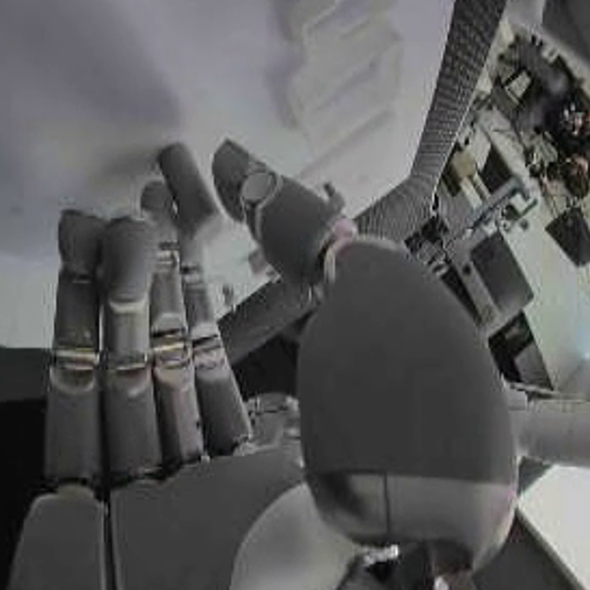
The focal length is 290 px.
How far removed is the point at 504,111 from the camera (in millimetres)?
1708

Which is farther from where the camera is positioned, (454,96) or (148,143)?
(454,96)

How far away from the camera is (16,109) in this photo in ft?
0.203

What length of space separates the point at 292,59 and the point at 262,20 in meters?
0.029

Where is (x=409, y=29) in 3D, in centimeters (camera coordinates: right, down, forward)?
(7.6, -13.1, 14.6)

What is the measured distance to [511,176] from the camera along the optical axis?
1.160m

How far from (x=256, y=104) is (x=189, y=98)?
0.129ft

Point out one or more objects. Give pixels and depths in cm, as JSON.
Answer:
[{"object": "board", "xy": [48, 24], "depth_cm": 5.3}]

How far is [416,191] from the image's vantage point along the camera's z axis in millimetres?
439

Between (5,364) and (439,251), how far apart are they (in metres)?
1.340

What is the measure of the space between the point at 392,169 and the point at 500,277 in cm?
115.8

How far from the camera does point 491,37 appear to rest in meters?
0.197

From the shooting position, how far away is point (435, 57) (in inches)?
7.13

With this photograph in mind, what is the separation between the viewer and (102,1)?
6.1 cm

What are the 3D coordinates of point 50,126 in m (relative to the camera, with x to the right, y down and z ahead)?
(-0.092, -0.052, 0.078)

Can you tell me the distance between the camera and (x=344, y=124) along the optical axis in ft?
0.636

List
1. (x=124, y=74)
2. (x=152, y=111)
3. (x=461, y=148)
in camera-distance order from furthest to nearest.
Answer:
(x=461, y=148) > (x=152, y=111) > (x=124, y=74)

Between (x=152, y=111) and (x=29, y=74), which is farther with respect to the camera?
(x=152, y=111)
